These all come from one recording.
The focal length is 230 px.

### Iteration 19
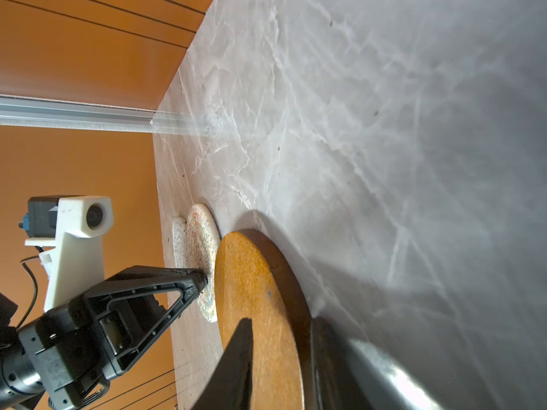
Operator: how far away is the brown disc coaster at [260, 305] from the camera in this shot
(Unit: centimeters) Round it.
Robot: 12
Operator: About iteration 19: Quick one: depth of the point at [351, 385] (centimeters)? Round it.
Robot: 6

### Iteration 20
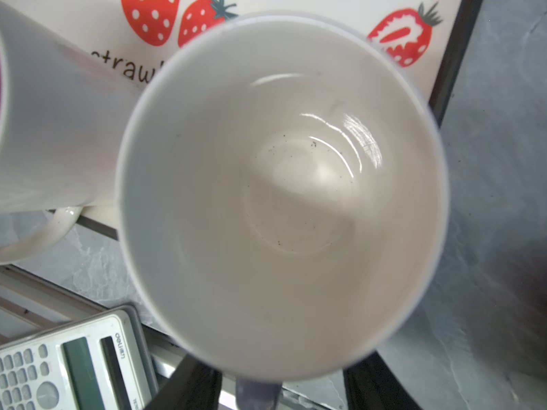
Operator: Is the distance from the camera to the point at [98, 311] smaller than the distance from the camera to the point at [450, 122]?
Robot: no
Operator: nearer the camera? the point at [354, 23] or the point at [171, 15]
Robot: point at [354, 23]
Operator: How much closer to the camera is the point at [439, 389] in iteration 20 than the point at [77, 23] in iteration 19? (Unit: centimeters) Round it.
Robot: 10
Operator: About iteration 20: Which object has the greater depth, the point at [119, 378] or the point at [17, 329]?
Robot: point at [17, 329]
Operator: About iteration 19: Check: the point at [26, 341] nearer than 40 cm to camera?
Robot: yes
